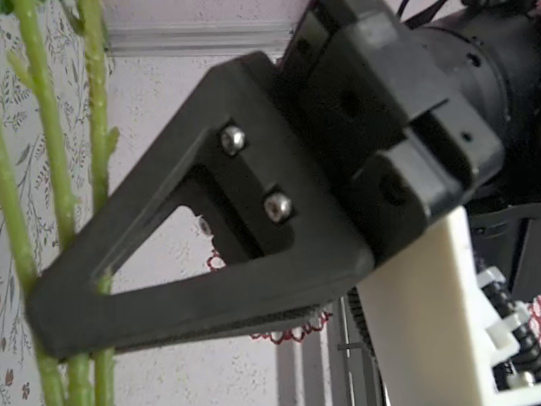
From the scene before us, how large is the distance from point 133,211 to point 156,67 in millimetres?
789

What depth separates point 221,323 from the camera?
123 millimetres

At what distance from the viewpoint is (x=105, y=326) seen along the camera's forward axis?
0.363 ft

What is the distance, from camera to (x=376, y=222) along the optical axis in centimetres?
12.6

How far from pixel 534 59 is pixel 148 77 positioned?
29.35 inches

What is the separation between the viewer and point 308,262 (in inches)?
4.90

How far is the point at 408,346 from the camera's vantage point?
0.490ft

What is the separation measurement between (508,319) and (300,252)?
76 millimetres

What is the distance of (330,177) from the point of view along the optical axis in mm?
134

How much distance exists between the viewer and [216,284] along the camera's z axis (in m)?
0.12

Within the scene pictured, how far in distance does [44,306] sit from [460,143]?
10.3cm

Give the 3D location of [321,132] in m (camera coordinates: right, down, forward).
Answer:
(0.014, -0.018, 0.137)

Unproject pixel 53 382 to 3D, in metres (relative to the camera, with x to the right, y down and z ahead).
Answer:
(-0.050, 0.039, 0.110)

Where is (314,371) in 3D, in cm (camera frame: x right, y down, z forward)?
(5.9, 21.6, 67.1)

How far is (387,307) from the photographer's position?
156 millimetres

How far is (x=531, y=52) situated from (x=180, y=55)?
755 mm

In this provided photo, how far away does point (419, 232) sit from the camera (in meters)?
0.12

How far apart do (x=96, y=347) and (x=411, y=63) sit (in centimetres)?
9.9
